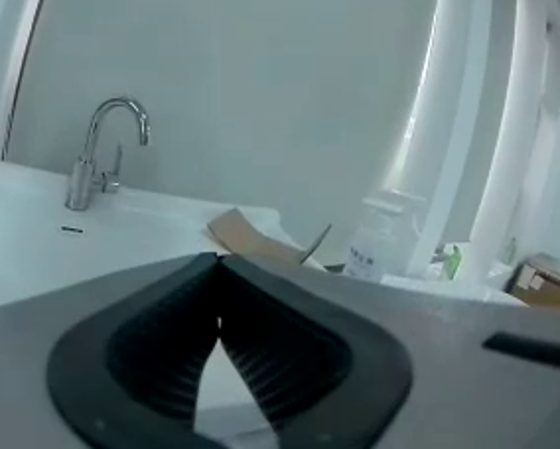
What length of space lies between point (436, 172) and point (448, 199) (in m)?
0.183

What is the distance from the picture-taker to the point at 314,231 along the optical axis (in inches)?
50.87

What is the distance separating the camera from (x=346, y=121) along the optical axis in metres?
1.132

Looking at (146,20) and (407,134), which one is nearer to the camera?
(146,20)

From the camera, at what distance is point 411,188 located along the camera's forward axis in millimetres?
1410

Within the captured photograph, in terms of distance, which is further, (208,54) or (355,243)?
(208,54)

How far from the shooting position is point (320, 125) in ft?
3.515

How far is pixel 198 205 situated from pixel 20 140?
52.2 cm

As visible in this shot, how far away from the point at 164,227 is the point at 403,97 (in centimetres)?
118.1

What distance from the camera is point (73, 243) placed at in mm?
490

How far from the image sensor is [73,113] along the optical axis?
0.633m

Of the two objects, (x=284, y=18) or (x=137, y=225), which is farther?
(x=284, y=18)

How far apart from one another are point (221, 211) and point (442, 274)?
1556 mm

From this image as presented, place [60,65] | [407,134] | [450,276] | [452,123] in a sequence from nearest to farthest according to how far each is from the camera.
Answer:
[60,65], [452,123], [407,134], [450,276]

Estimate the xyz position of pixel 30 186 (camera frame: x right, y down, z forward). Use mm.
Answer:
(-509, -42, 492)

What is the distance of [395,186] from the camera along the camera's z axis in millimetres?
1478

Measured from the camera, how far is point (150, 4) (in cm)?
59.5

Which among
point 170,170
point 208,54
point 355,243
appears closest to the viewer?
point 355,243

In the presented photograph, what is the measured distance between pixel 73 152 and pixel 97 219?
28.9cm

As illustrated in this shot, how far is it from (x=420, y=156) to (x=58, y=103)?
1.466 m

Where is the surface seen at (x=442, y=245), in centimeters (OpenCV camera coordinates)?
(101.0, 17.4, 189.6)

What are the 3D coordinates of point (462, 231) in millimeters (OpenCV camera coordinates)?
(1226, 110, 2011)

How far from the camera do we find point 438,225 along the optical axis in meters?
1.454
